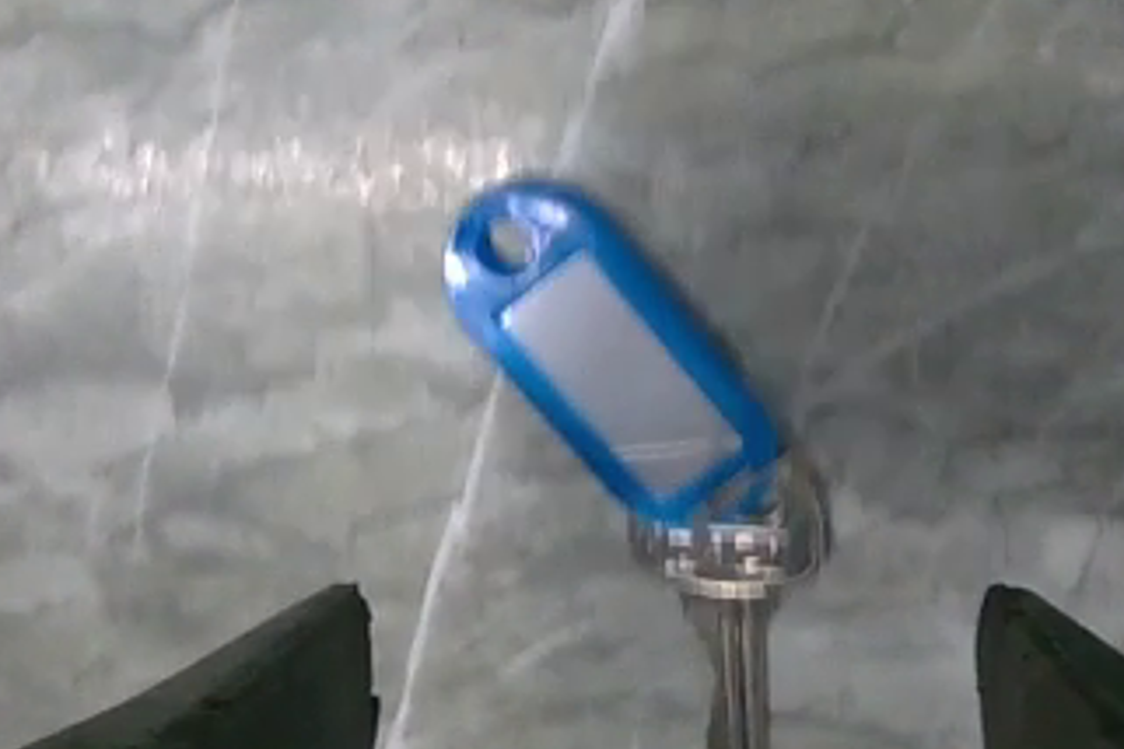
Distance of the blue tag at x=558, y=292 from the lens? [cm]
It's roughly 15.7 cm from the lens.

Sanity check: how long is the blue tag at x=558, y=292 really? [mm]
It's about 50 mm long.

